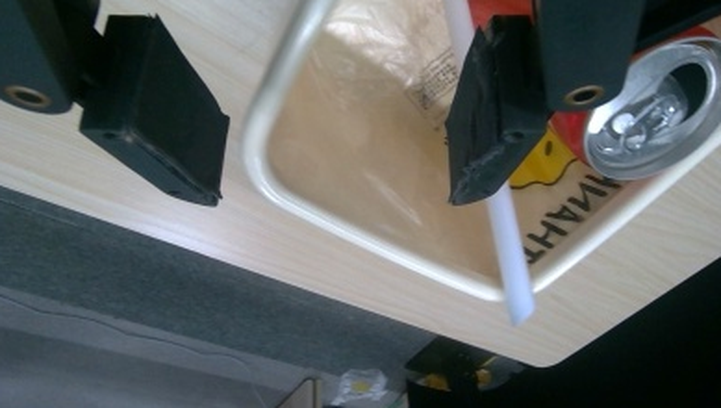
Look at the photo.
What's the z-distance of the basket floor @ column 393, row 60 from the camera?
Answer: The image puts the basket floor @ column 393, row 60 at a depth of 26 centimeters.
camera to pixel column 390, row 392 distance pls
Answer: Pixel column 390, row 392 sits 175 centimeters from the camera.
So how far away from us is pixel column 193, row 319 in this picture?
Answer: Along the camera's viewing axis, pixel column 193, row 319 is 138 centimeters out.
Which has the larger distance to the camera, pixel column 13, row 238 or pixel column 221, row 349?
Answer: Comparing pixel column 13, row 238 with pixel column 221, row 349, the object at greater depth is pixel column 221, row 349.
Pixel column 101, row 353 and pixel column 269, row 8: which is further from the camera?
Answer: For pixel column 101, row 353 versus pixel column 269, row 8, the deeper object is pixel column 101, row 353.
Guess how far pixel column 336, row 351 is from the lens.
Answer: Measured from the camera, pixel column 336, row 351 is 155 centimeters away.
